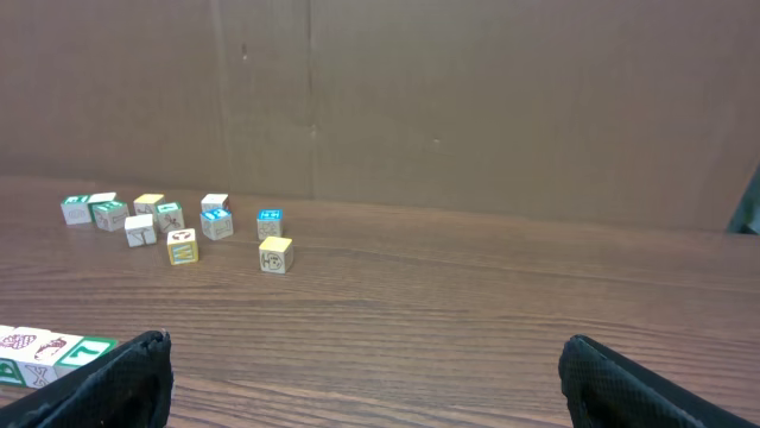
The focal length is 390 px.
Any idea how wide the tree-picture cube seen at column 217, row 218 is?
3.9cm
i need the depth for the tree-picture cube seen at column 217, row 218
50.2cm
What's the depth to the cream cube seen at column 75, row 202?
52.4cm
